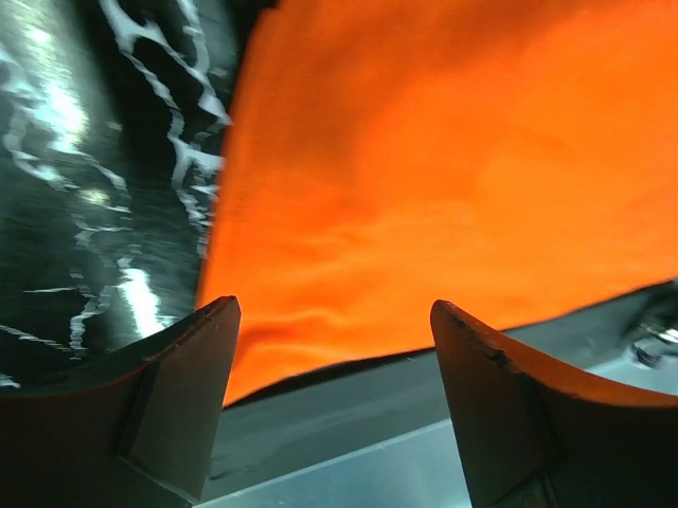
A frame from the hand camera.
I want to know the distance between the gripper fingertips and the orange cloth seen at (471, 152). (in cm) Roughly is fine.
approximately 9 cm
